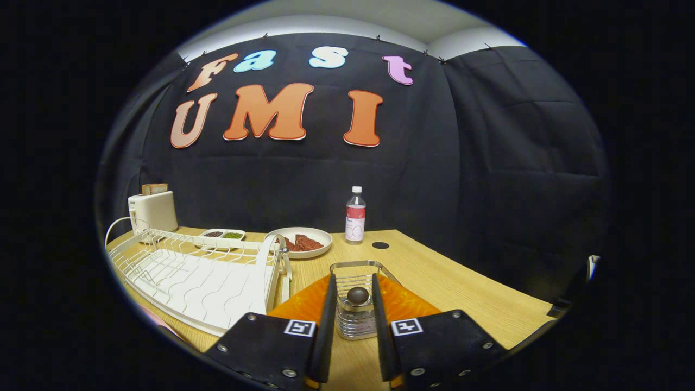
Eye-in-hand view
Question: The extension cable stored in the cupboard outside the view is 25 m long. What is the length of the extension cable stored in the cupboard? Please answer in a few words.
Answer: 25 m

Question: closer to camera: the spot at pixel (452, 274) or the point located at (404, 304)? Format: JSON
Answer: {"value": "point located at (404, 304)"}

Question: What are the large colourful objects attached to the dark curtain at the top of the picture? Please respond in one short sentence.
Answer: They are decorative letters spelling "Fast UMI".

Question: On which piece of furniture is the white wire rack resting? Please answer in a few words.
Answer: On the wooden table

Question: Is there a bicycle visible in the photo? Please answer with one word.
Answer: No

